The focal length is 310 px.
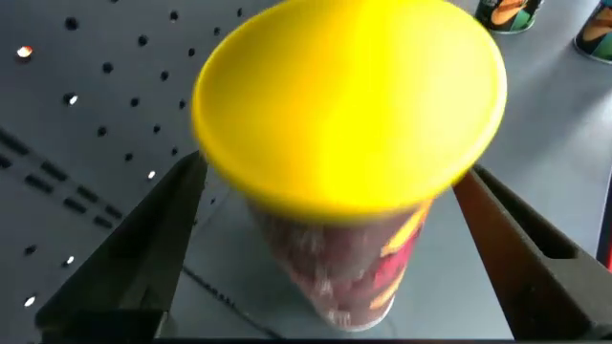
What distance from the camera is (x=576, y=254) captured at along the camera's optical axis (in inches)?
3.14

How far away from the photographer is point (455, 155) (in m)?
0.061

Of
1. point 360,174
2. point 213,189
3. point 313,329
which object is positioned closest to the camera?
point 360,174

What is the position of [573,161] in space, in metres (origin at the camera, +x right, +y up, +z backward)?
(0.232, 0.015, -0.273)

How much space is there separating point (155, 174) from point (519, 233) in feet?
0.709

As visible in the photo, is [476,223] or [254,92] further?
[476,223]

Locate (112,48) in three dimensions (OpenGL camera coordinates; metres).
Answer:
(-0.104, 0.070, -0.169)

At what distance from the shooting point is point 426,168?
6.1cm

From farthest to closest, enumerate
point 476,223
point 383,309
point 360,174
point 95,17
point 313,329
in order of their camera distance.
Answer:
point 313,329 → point 383,309 → point 95,17 → point 476,223 → point 360,174

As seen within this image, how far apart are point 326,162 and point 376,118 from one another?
14mm

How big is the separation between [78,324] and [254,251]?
208mm

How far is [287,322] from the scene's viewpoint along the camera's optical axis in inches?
9.31

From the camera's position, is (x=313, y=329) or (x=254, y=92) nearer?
(x=254, y=92)

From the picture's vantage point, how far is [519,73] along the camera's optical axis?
1.112 feet

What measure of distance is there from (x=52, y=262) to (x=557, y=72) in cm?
46.9

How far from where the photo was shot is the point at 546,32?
367 millimetres

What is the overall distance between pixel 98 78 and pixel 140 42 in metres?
0.032

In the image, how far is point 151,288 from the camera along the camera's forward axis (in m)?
0.082

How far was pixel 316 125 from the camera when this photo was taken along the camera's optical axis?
0.066 meters

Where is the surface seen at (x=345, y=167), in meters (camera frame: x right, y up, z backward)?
(0.008, 0.002, -0.062)

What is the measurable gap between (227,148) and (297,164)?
16mm

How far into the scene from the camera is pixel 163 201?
9.5 cm

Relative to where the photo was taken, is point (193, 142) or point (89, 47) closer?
point (89, 47)
